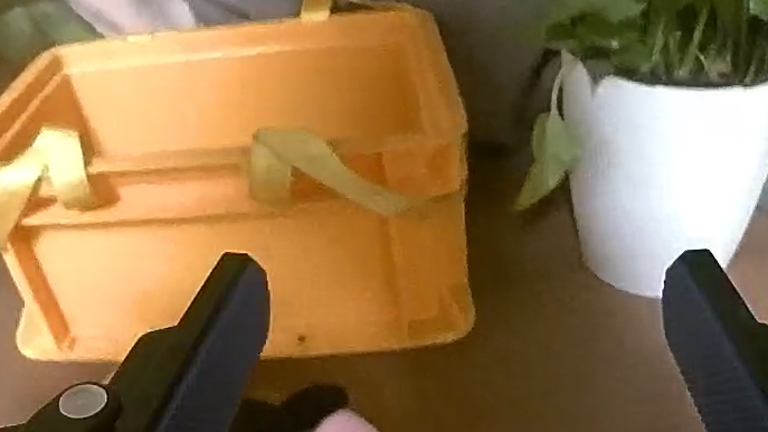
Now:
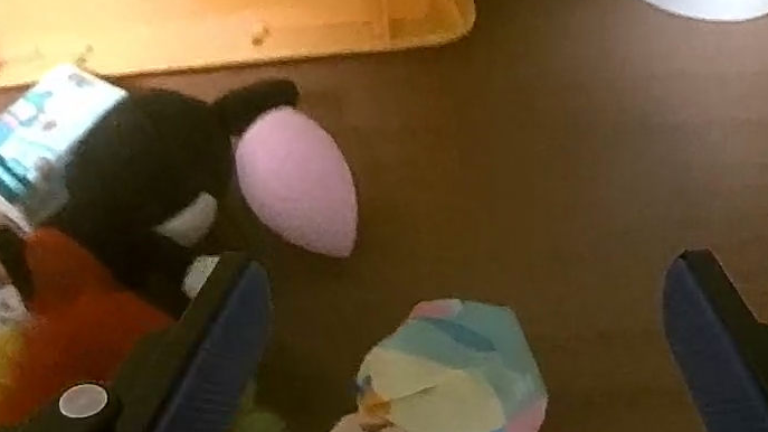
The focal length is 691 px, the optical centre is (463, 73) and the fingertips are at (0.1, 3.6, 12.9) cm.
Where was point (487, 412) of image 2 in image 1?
out of view
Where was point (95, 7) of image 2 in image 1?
[161, 306]
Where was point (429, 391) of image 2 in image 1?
out of view
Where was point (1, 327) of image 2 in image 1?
out of view
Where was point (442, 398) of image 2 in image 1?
out of view
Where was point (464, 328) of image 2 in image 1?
out of view
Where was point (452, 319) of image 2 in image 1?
out of view
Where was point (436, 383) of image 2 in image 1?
out of view
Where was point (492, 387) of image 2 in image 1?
out of view
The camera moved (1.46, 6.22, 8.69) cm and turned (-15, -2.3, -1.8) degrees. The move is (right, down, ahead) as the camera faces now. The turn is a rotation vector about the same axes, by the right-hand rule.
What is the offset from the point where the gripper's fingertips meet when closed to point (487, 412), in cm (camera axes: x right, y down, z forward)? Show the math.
In image 1: out of view, so can't triangulate
Depth by eye: about 15.2 cm
Right of the camera: about 0.6 cm
Down from the camera: about 8.1 cm
Offset = (right, down, depth) - fingertips = (0.6, 8.1, 15.2) - (0.1, 3.6, 12.9) = (0.5, 4.5, 2.3) cm
Between the fingers? no
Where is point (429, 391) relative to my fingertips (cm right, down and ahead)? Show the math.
In image 1: out of view, so can't triangulate
Depth by eye: about 15.1 cm
Right of the camera: about -0.8 cm
Down from the camera: about 7.5 cm
Offset = (right, down, depth) - fingertips = (-0.8, 7.5, 15.1) - (0.1, 3.6, 12.9) = (-0.9, 3.9, 2.2) cm
Between the fingers? no
